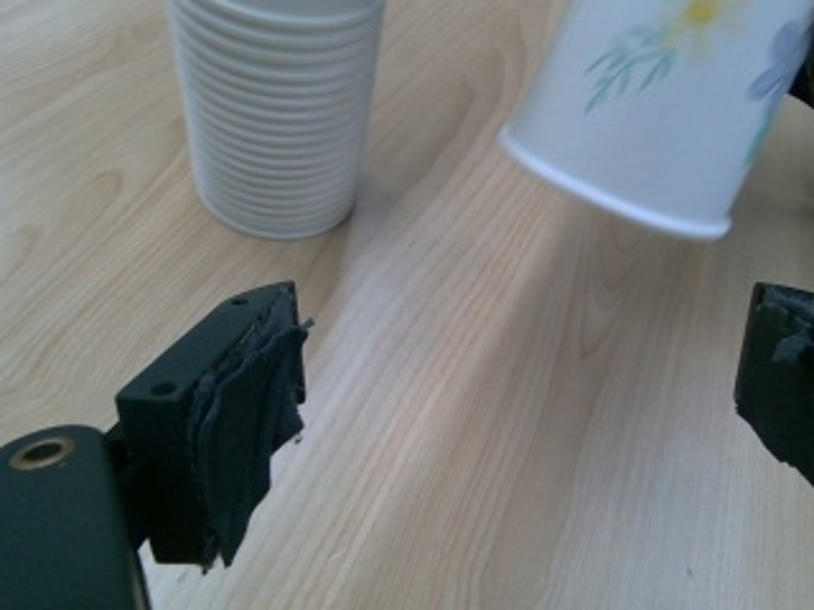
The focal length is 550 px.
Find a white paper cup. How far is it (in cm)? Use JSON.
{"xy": [639, 123], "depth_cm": 13.0}
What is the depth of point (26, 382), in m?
0.18
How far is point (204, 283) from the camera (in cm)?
22.2
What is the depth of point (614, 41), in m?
0.13
